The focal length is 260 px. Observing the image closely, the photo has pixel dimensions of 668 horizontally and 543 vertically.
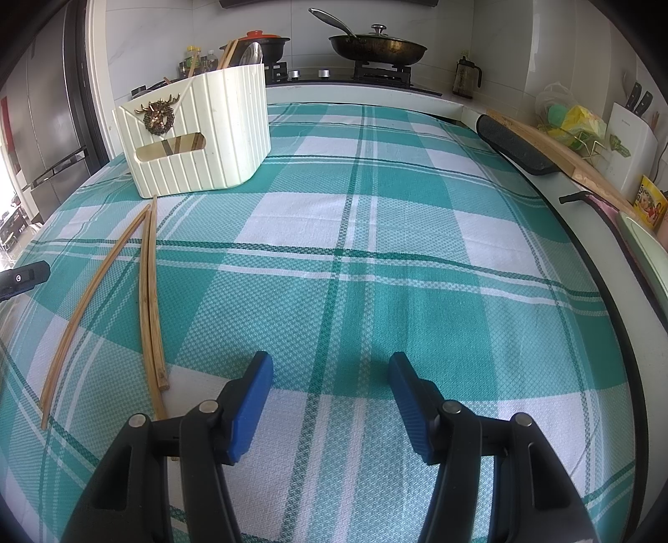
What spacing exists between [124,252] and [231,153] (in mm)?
139

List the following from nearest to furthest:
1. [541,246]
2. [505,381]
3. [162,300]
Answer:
1. [505,381]
2. [162,300]
3. [541,246]

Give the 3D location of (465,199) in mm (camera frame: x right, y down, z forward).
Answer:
(142, -93, 229)

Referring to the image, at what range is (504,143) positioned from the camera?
12.15 inches

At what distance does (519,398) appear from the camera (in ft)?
0.342

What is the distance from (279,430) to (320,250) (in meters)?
0.118

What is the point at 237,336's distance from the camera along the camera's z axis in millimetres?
133

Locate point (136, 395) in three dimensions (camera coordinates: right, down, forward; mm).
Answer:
(-108, 60, 105)

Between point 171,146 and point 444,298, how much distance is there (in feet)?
0.917

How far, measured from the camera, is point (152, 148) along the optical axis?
0.193 meters

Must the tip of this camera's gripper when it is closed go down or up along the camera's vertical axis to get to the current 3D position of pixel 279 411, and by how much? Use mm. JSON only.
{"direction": "down", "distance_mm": 21}

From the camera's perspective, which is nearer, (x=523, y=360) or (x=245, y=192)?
(x=523, y=360)

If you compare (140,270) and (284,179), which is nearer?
(140,270)

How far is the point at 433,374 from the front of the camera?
0.388 feet

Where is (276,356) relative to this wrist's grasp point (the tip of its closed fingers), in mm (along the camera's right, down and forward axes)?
(-28, -2, -3)

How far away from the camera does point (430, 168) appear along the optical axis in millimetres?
274

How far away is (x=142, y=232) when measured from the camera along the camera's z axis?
0.643 feet

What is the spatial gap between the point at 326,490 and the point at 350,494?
0.010m

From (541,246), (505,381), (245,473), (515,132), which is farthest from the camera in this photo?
(515,132)

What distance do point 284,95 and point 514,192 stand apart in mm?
548

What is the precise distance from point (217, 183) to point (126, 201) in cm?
15.1

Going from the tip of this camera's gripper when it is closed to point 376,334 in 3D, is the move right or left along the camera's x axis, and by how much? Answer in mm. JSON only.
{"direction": "right", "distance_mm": 24}

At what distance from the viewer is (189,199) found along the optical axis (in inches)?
9.02

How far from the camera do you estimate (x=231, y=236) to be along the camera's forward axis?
0.188 meters

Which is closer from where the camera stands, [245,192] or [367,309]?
[367,309]

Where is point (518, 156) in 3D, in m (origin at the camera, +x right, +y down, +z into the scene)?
(0.293, -0.205, 0.275)

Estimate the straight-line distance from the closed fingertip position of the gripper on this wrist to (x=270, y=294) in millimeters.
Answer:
54
